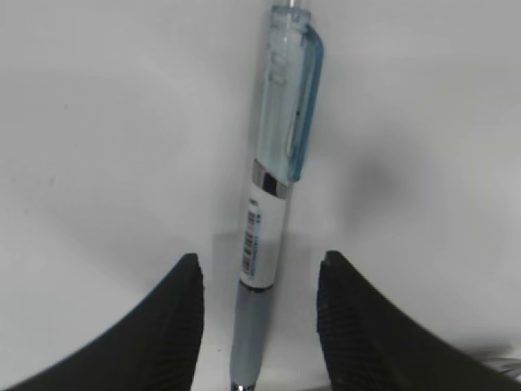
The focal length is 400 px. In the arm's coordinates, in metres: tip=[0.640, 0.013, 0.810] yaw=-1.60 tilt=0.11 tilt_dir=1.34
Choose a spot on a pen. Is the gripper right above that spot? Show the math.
Pen: at (273, 187)
Going straight down, the gripper lands at: (260, 253)
Error right in the picture ≈ 0.003 m
Error up in the picture ≈ 0.022 m
Picture right, in the arm's axes = (cos(yaw), sin(yaw)) = (cos(-1.60), sin(-1.60)) = (-0.029, -1.000)
Picture up, in the arm's axes = (-sin(yaw), cos(yaw)) = (1.000, -0.029)
Move = error right × picture right + error up × picture up = 0.003 × (-0.029, -1.000) + 0.022 × (1.000, -0.029) = (0.022, -0.004) m
New position = tip + move = (0.640, 0.013) + (0.022, -0.004) = (0.662, 0.009) m
Length of the move = √(0.022² + (-0.004)²) = 0.022 m
Lined up (within 0.02 m)? 0.022 ≥ 0.02, so no
